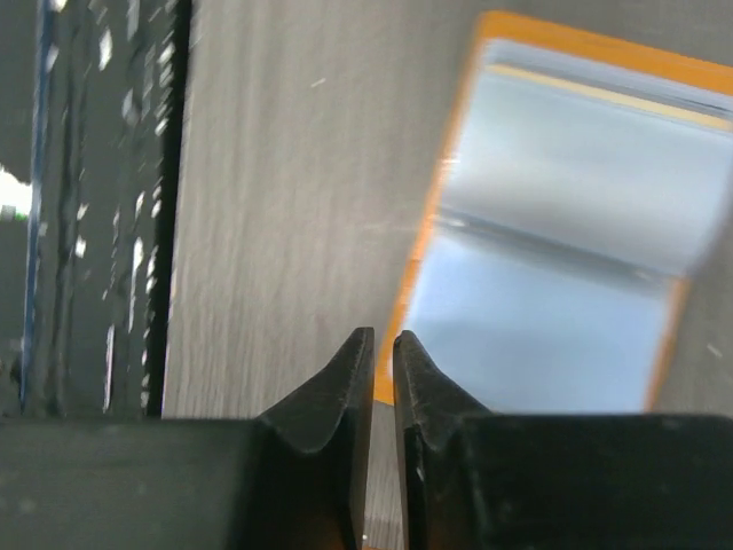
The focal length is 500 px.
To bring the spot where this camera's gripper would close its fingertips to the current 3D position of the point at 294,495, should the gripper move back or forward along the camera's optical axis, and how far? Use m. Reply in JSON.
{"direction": "back", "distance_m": 0.101}

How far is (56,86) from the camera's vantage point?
22.9cm

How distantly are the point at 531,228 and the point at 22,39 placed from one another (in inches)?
9.41

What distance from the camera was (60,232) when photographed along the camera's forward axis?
233 millimetres

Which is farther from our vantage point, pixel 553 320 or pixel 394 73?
pixel 394 73

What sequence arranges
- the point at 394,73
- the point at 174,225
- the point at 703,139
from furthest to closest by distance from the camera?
the point at 174,225 > the point at 394,73 > the point at 703,139

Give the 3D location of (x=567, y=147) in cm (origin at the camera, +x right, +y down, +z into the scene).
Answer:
(7.2, -4.6, 17.4)

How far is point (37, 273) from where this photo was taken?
0.772 ft

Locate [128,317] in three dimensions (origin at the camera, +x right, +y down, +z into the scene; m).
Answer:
(-0.108, 0.020, 0.230)

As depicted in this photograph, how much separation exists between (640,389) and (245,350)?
0.160 meters

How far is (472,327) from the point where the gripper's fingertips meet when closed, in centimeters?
5.4

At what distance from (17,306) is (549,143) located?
24.4cm

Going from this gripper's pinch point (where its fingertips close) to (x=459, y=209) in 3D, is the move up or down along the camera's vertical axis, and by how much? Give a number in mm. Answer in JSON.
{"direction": "up", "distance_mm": 46}

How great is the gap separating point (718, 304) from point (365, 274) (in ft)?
0.455

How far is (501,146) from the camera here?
0.177 m

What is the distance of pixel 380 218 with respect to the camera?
206 millimetres

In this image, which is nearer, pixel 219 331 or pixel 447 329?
pixel 447 329

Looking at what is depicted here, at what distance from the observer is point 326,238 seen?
211 millimetres

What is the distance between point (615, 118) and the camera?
17.1 centimetres

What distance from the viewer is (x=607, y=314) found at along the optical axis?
0.586ft

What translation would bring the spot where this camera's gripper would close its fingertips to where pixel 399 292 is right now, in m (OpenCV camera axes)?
(0.010, -0.012, 0.057)

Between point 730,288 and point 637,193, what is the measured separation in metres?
0.056

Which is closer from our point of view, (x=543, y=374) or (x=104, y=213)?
(x=543, y=374)

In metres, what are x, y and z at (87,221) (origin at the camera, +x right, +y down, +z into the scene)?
(-0.126, -0.024, 0.231)

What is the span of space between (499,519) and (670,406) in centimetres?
19.7

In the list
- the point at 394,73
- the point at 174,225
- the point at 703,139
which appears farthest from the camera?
the point at 174,225

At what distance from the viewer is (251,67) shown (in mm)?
214
